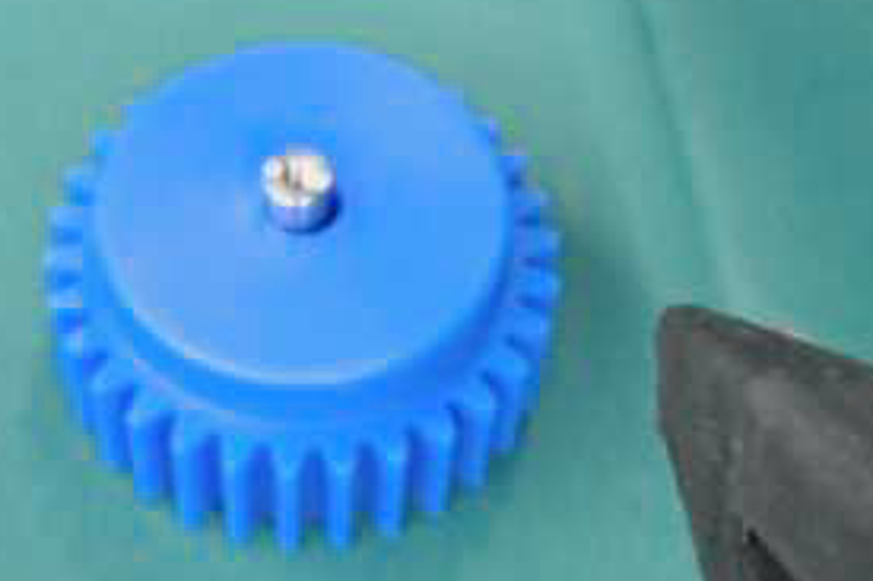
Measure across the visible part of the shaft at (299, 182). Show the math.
Actual size ~ 1.5 cm
Edges: (299, 150), (299, 233)
Apparent size = 233 - 150 = 83 px
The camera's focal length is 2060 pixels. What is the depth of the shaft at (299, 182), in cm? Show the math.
Depth = focal length * actual size / apparent size = 2060 * 1.5 / 83 = 37.2 cm
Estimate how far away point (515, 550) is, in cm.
36.2
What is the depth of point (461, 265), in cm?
35.0
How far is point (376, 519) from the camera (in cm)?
36.2
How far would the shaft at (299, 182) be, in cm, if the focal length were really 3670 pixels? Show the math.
Depth = focal length * actual size / apparent size = 3670 * 1.5 / 83 = 66.3 cm
